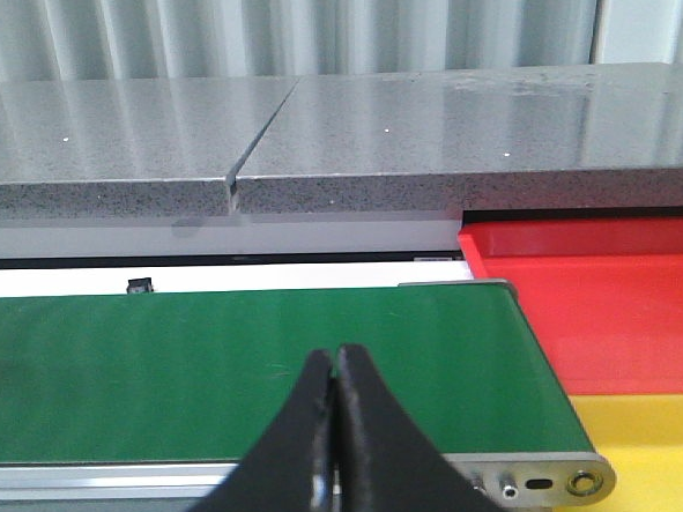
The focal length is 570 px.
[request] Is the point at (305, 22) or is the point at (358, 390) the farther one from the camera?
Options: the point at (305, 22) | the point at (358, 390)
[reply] the point at (305, 22)
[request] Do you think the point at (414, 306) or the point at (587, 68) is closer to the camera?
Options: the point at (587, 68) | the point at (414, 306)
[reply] the point at (414, 306)
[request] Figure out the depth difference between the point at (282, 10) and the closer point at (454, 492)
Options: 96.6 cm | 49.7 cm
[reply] 96.6 cm
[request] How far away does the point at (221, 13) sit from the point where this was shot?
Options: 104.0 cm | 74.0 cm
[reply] 104.0 cm
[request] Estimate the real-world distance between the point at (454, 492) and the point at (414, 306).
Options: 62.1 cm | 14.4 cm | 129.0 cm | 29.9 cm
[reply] 29.9 cm
